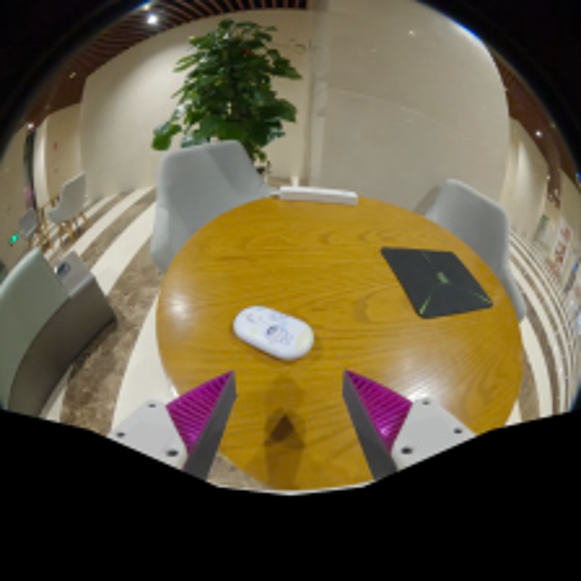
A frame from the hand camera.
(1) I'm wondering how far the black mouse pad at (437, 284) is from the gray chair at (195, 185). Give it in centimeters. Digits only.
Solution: 110.9
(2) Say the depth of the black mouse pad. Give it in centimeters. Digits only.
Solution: 39.0
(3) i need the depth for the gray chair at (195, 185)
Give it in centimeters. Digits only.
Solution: 99.2
